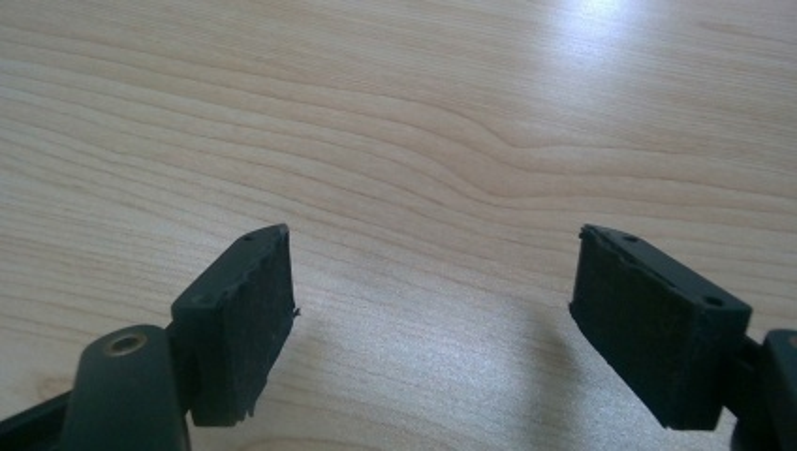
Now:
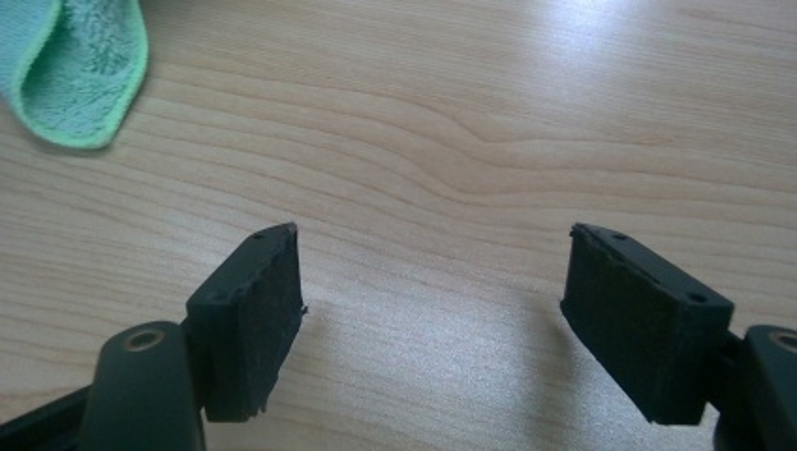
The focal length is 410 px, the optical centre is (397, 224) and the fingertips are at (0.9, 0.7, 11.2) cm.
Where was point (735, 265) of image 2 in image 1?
[762, 271]
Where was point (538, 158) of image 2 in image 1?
[566, 164]
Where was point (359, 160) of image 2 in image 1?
[391, 162]
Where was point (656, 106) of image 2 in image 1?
[681, 116]
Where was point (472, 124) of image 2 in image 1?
[500, 130]
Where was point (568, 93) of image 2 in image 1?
[593, 101]
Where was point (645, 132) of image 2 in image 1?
[670, 141]
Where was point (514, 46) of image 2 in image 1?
[538, 55]
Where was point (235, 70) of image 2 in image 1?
[269, 74]
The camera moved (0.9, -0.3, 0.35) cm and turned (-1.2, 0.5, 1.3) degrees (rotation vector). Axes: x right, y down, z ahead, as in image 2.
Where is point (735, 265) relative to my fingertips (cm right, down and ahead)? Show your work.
Match in image 1: (762, 271)
Lens distortion: small
Without the rotation = (762, 271) rotated by (1.2, -0.5, -1.3) degrees = (756, 254)
Disparity in x = 756 − 735 = 21 px
Pixels from centre = 756 − 397 = 359 px
Depth = (focal length × move right − pixels from centre × move ahead) / disparity = (410 × 0.9 − 359 × 0.35) / 21 = (369 − 125.65) / 21 = 243.35 / 21 = 11.6 cm
Right of the camera = (x − centre x) × depth / focal length = (735 − 397) × 11.6 / 410 = 9.6 cm
Down from the camera = (y − centre y) × depth / focal length = (265 − 224) × 11.6 / 410 = 1.2 cm
Offset = (right, down, depth) − fingertips = (9.6, 1.2, 11.6) − (0.9, 0.7, 11.2) = (8.7, 0.5, 0.4) cm
Between the fingers? no
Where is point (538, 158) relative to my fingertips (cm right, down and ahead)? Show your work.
Match in image 1: (566, 164)
Lens distortion: small
Without the rotation = (566, 164) rotated by (1.2, -0.5, -1.3) degrees = (561, 152)
Disparity in x = 561 − 538 = 23 px
Pixels from centre = 561 − 397 = 164 px
Depth = (focal length × move right − pixels from centre × move ahead) / disparity = (410 × 0.9 − 164 × 0.35) / 23 = (369 − 57.4) / 23 = 311.6 / 23 = 13.5 cm
Right of the camera = (x − centre x) × depth / focal length = (538 − 397) × 13.5 / 410 = 4.6 cm
Down from the camera = (y − centre y) × depth / focal length = (158 − 224) × 13.5 / 410 = -2.2 cm
Offset = (right, down, depth) − fingertips = (4.6, -2.2, 13.5) − (0.9, 0.7, 11.2) = (3.7, -2.9, 2.3) cm
Between the fingers? no
